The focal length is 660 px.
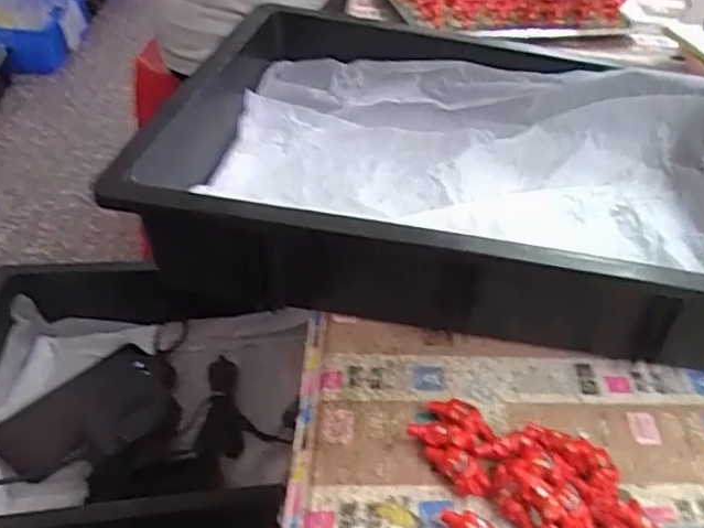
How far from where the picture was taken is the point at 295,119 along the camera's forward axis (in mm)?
608

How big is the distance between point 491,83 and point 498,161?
0.07 m

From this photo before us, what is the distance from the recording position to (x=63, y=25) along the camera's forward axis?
2633 mm

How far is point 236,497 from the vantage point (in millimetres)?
563

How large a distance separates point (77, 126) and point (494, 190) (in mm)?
1721

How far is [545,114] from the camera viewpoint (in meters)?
0.60

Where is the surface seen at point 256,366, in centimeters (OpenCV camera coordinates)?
(-10.5, 11.8, 78.8)

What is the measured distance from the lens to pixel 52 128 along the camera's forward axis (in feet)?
6.58

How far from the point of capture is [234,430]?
709 mm

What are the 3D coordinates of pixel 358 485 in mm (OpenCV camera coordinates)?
(5, 122, 369)

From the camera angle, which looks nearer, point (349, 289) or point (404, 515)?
point (404, 515)

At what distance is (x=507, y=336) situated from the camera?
446 mm

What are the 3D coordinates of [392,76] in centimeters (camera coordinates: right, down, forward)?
(4.0, -17.4, 62.5)

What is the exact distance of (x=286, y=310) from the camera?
772 millimetres

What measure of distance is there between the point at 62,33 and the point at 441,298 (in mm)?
2571

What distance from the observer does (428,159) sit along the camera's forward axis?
60.3 cm

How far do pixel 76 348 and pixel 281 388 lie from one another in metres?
0.22

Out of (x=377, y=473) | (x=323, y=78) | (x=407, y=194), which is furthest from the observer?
(x=323, y=78)

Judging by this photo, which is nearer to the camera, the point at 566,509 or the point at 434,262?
the point at 566,509

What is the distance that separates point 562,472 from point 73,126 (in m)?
1.93

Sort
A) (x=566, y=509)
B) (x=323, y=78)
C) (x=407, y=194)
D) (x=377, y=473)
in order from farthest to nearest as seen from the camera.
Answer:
1. (x=323, y=78)
2. (x=407, y=194)
3. (x=377, y=473)
4. (x=566, y=509)

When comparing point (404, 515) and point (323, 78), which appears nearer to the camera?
point (404, 515)

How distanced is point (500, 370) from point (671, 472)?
12.2 cm
